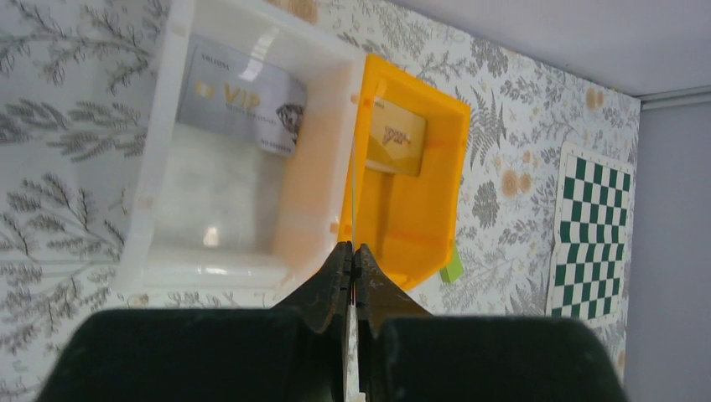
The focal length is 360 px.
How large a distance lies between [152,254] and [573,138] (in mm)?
642

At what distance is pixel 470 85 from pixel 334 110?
25.4 centimetres

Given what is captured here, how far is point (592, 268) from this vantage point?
68.0 cm

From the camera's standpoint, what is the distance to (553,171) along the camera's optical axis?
1.875ft

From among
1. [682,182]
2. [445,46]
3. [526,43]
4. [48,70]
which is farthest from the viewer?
[682,182]

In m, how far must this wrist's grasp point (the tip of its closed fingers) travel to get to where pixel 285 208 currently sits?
0.152

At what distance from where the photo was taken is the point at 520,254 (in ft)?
1.735

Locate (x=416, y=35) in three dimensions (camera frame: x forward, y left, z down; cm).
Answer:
(38.1, -6.3, -18.0)

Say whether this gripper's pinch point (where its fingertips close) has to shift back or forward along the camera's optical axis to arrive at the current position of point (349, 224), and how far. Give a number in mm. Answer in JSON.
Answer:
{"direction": "forward", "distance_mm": 96}

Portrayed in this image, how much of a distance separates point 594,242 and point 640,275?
0.247m

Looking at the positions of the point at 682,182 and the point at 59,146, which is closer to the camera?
the point at 59,146

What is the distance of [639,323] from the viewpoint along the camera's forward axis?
2.673 ft

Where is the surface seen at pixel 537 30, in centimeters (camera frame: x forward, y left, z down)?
(44.1, -22.3, -21.6)

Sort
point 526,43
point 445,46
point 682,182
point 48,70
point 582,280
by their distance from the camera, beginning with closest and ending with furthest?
point 48,70 → point 445,46 → point 526,43 → point 582,280 → point 682,182

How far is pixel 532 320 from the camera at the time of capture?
1.31 inches

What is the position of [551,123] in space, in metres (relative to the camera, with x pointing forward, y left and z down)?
(0.558, -0.302, -0.127)

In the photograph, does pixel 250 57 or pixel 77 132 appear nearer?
pixel 77 132

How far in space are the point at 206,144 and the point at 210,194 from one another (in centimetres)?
3.7

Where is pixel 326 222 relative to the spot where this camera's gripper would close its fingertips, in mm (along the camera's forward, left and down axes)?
(93, 18, -7)

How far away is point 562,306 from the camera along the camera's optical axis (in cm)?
61.7

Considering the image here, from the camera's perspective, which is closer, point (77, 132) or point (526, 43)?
point (77, 132)

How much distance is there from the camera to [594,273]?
0.689 meters

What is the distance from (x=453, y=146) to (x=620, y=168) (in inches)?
24.32

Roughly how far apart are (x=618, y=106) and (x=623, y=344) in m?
0.532

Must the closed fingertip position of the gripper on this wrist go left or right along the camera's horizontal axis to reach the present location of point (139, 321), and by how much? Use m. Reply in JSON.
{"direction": "left", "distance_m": 0.018}

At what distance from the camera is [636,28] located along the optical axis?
430 millimetres

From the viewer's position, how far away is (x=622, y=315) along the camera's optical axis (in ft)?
2.607
